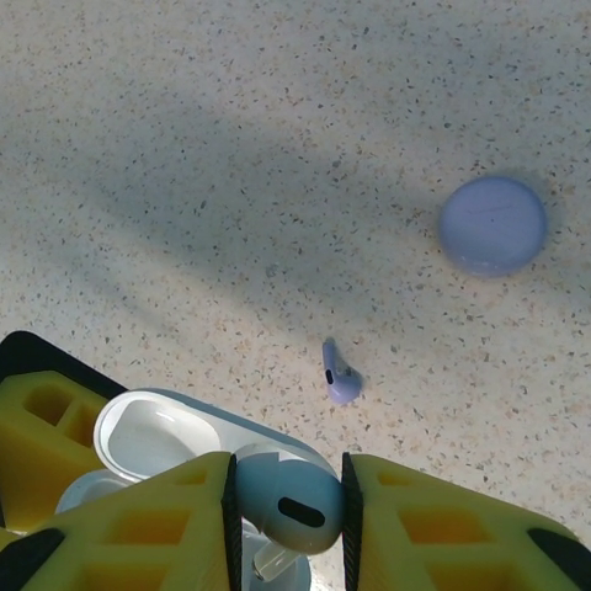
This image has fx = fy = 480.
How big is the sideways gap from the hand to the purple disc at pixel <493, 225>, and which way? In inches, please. Right 3.8 inches
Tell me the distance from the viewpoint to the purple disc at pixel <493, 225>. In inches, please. 8.9 inches
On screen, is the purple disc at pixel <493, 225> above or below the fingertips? Above
